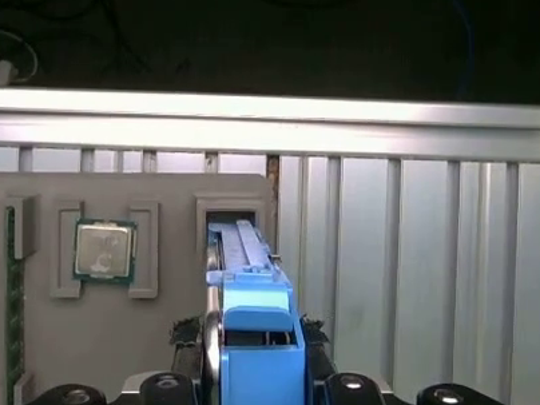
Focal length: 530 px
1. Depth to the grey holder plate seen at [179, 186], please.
It's roughly 33.1 cm from the lens.
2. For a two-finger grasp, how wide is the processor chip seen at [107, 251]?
Something like 3.5 cm.
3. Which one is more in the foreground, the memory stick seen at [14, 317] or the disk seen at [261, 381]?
The disk is the nearer one.
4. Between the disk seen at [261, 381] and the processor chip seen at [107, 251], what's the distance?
Roughly 20.4 cm.
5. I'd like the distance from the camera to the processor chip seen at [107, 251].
Estimated at 31.7 cm.
